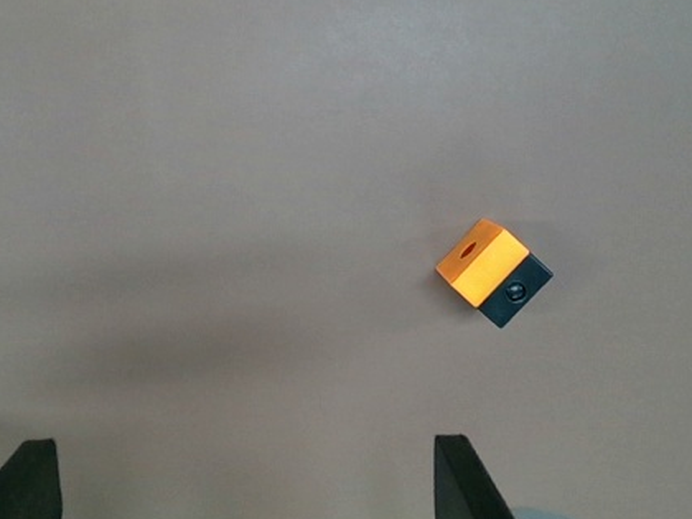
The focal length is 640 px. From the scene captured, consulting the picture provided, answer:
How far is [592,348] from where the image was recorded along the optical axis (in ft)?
2.31

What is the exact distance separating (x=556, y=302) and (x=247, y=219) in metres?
0.33

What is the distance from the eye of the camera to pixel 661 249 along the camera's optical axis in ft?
2.25

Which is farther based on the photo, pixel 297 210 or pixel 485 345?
pixel 485 345

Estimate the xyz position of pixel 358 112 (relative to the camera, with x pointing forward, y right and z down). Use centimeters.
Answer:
(63.6, 1.2, -14.8)

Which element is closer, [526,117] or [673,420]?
[526,117]

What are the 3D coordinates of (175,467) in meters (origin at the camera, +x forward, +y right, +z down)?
(0.704, -0.188, 0.228)

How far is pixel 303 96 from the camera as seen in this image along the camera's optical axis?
2.063ft

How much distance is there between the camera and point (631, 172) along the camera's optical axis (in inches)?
26.27

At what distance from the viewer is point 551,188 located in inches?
26.19

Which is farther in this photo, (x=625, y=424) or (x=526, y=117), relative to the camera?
(x=625, y=424)

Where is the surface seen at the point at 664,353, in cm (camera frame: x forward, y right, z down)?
(71.1, 33.5, 9.8)

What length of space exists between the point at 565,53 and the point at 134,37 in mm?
429

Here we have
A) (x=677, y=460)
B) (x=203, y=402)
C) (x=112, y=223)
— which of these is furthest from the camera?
(x=677, y=460)

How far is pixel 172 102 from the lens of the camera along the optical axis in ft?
2.04

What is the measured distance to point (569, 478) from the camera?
0.73 meters

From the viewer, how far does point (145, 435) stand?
693 mm

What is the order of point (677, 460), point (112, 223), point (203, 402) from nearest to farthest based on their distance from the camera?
point (112, 223) → point (203, 402) → point (677, 460)

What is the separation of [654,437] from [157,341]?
54.6 cm

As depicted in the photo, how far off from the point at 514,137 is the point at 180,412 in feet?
1.49

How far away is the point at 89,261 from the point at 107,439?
0.654 ft

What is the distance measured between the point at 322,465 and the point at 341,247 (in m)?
0.24

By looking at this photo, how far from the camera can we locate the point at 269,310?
0.67 metres
